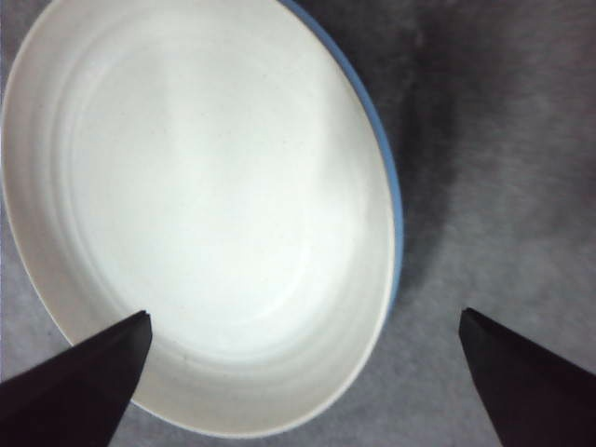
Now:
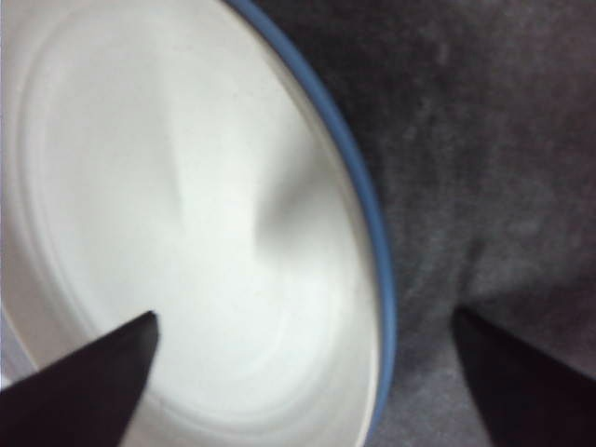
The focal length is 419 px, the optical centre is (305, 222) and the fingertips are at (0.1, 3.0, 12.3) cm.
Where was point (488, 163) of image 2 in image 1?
[455, 113]
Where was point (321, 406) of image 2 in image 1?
[338, 322]
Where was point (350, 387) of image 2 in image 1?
[364, 298]
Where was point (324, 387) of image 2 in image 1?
[340, 305]
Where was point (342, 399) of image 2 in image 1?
[357, 309]
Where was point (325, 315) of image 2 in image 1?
[338, 244]
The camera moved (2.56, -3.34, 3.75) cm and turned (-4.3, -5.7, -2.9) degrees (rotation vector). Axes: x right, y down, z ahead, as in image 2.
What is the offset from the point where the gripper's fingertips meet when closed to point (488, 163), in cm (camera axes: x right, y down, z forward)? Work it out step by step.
Same point in image 1: (455, 113)
Lens distortion: small
Without the rotation = (455, 113) rotated by (4.3, 5.7, 2.9) degrees = (515, 83)
Shift in y = 83 - 163 = -80 px
Pixels from centre = 83 - 222 = -139 px
Depth = (focal length * move down - pixels from centre * move ahead) / shift = (419 * (-3.34) - (-139) * 3.75) / (-80) = (-1399.46 - (-521.25)) / (-80) = -878.21 / (-80) = 11.0 cm
Right of the camera = (x - centre x) * depth / focal length = (488 - 305) * 11.0 / 419 = 4.8 cm
Down from the camera = (y - centre y) * depth / focal length = (163 - 222) * 11.0 / 419 = -1.5 cm
From the fingertips = (right, down, depth) - fingertips = (4.8, -1.5, 11.0) - (0.1, 3.0, 12.3) = (4.7, -4.5, -1.3) cm
Between the fingers? no
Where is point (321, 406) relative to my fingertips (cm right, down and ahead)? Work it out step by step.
Same point in image 1: (338, 322)
Lens distortion: small
Without the rotation = (338, 322) rotated by (4.3, 5.7, 2.9) degrees = (375, 293)
Shift in y = 293 - 406 = -113 px
Pixels from centre = 293 - 222 = 71 px
Depth = (focal length * move down - pixels from centre * move ahead) / shift = (419 * (-3.34) - 71 * 3.75) / (-113) = (-1399.46 - 266.25) / (-113) = -1665.71 / (-113) = 14.7 cm
Right of the camera = (x - centre x) * depth / focal length = (321 - 305) * 14.7 / 419 = 0.6 cm
Down from the camera = (y - centre y) * depth / focal length = (406 - 222) * 14.7 / 419 = 6.5 cm
From the fingertips = (right, down, depth) - fingertips = (0.6, 6.5, 14.7) - (0.1, 3.0, 12.3) = (0.5, 3.5, 2.4) cm
Between the fingers? no
